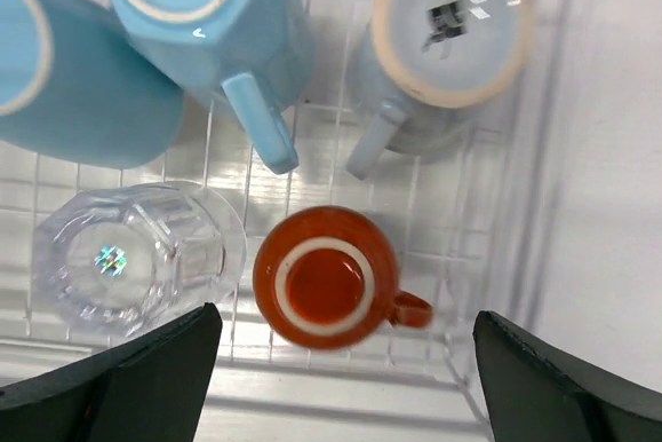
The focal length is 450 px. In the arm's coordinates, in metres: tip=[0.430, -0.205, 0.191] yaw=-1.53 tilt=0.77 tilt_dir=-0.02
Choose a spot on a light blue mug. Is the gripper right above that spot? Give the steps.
Light blue mug: at (82, 99)
Going straight down, the gripper lands at: (344, 281)
Offset right in the image ~ -0.112 m
Offset up in the image ~ 0.082 m
Image right, in the arm's axes = (cos(yaw), sin(yaw)) = (cos(-1.53), sin(-1.53)) = (0.041, -0.999)
Image up, in the arm's axes = (-sin(yaw), cos(yaw)) = (0.999, 0.041)
Move = offset right * image right + offset up * image up = -0.112 * (0.041, -0.999) + 0.082 * (0.999, 0.041) = (0.077, 0.115) m
Goal = tip + move = (0.430, -0.205) + (0.077, 0.115) = (0.507, -0.090) m
Length of the move = sqrt(0.077**2 + 0.115**2) = 0.138 m
Lined up (within 0.02 m)? 0.138 >= 0.02, so no
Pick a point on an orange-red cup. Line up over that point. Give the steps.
Orange-red cup: at (326, 267)
Going straight down, the gripper lands at: (344, 281)
Offset right in the image ~ -0.009 m
Offset up in the image ~ 0.006 m
Image right, in the arm's axes = (cos(yaw), sin(yaw)) = (cos(-1.53), sin(-1.53)) = (0.041, -0.999)
Image up, in the arm's axes = (-sin(yaw), cos(yaw)) = (0.999, 0.041)
Move = offset right * image right + offset up * image up = -0.009 * (0.041, -0.999) + 0.006 * (0.999, 0.041) = (0.006, 0.009) m
Goal = tip + move = (0.430, -0.205) + (0.006, 0.009) = (0.436, -0.196) m
Length of the move = sqrt(0.006**2 + 0.009**2) = 0.011 m
Lined up before the move (within 0.02 m)? 0.011 < 0.02, so yes
